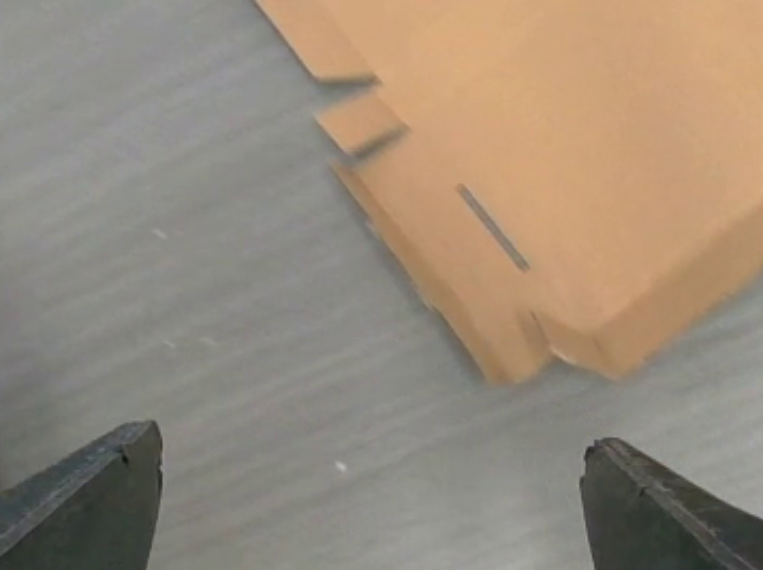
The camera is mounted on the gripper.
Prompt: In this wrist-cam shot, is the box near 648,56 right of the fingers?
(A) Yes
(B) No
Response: A

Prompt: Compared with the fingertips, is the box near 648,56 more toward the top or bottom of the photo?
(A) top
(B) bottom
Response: A

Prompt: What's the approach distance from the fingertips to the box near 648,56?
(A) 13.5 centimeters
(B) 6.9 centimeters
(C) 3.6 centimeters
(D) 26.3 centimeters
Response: D

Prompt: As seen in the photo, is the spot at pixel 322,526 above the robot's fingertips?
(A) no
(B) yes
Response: A

